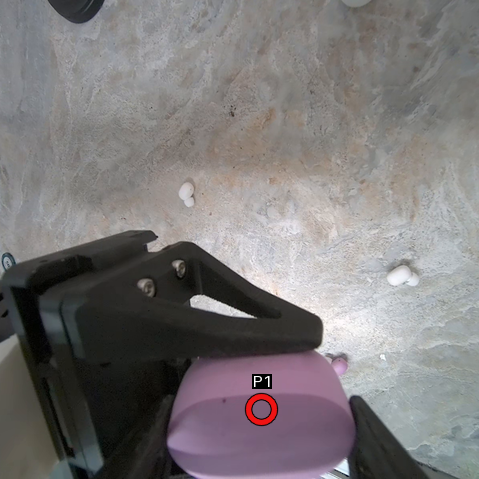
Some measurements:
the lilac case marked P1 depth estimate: 8 centimeters
